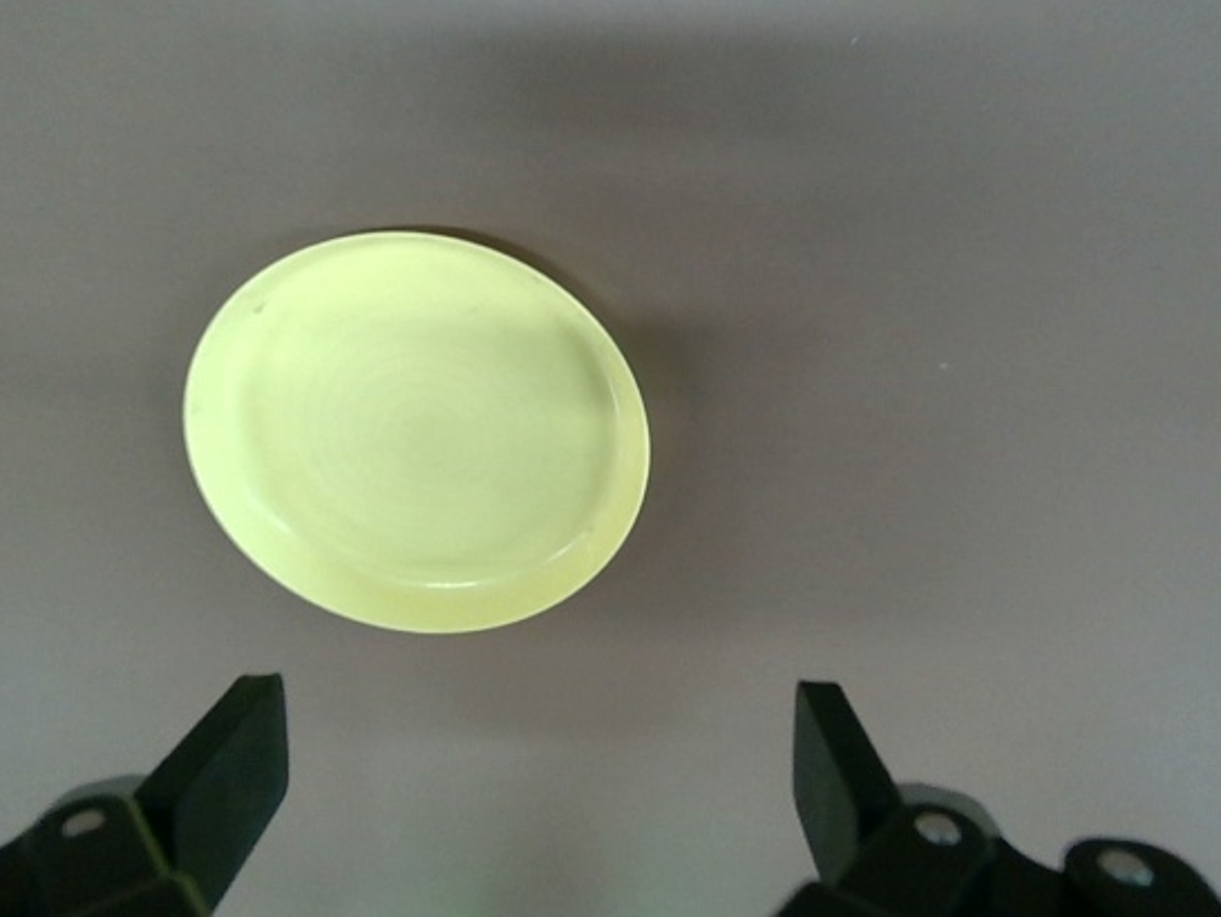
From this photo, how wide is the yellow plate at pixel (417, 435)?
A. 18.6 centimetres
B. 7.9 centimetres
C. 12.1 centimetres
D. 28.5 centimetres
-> A.
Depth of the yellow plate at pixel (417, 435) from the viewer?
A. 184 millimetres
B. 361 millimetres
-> B.
